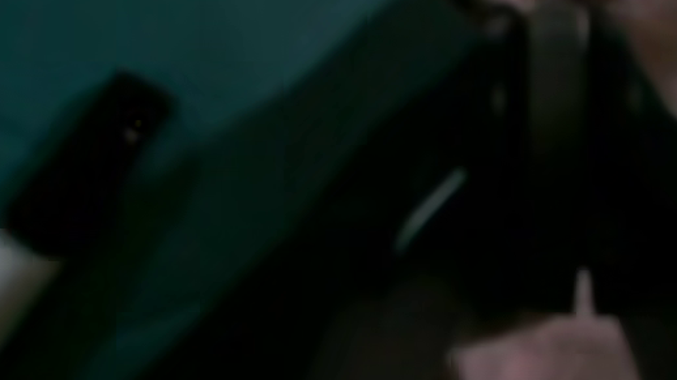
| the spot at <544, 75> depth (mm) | 93 |
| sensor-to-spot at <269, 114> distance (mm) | 179 |
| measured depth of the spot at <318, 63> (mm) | 176 |
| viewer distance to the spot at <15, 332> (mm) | 195 |
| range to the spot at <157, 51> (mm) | 178 |
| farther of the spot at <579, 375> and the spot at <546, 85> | spot at <579, 375> |
